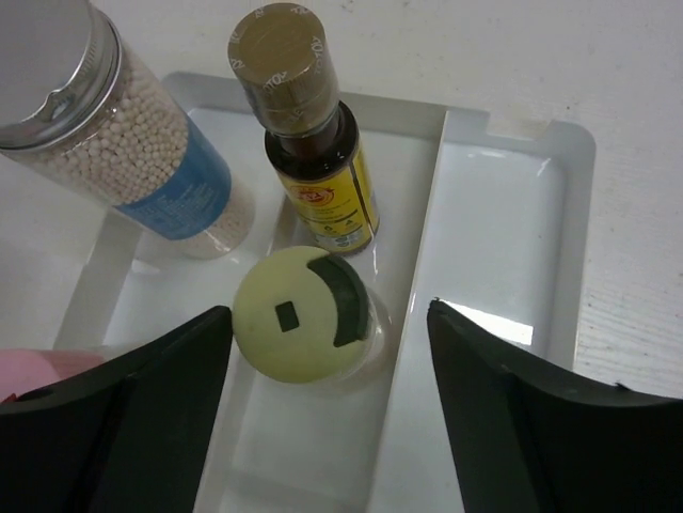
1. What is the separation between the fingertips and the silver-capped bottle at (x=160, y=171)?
It's 94 millimetres.
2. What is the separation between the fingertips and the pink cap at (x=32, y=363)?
It's 107 millimetres.
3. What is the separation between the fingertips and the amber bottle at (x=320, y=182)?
It's 51 millimetres.
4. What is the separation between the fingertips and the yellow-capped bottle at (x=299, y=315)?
It's 12 millimetres.
